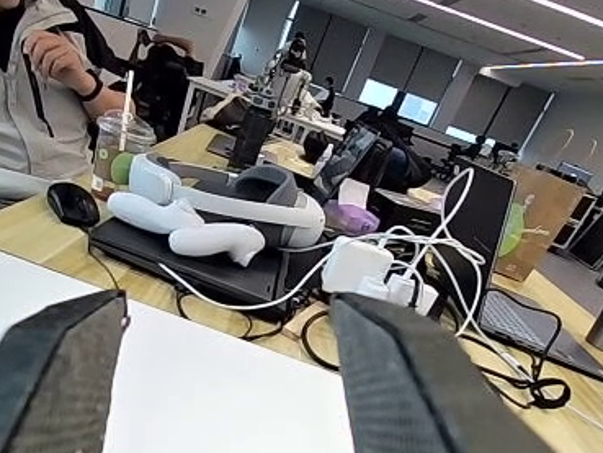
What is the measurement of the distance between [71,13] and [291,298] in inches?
29.70

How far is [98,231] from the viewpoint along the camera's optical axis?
582mm

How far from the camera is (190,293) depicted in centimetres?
56.5

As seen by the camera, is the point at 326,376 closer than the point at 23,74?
Yes

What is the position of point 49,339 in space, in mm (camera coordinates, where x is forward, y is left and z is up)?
(66, 36, -16)

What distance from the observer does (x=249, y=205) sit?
0.673 m

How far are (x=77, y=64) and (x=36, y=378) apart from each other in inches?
39.83

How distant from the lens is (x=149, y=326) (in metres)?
0.457

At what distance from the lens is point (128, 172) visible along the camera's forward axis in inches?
28.00

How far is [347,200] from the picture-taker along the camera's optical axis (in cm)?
114.7

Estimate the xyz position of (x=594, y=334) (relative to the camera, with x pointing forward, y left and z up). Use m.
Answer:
(1.041, -0.565, -0.216)

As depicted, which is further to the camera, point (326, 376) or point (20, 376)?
point (326, 376)

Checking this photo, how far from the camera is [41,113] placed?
938 millimetres

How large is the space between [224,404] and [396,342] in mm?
355

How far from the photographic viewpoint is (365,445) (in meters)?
0.080

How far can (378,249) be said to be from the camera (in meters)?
0.675

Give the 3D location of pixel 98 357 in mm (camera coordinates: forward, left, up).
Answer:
(79, 35, -22)

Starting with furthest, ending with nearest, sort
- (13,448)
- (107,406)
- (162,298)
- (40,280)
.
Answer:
(162,298) → (40,280) → (107,406) → (13,448)

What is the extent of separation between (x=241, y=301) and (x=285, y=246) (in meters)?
0.182

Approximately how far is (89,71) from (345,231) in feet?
1.968

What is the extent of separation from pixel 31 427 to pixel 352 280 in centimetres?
62.2

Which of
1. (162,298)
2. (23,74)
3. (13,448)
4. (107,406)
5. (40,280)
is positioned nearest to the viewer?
(13,448)

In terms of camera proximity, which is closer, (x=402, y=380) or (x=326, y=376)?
(x=402, y=380)
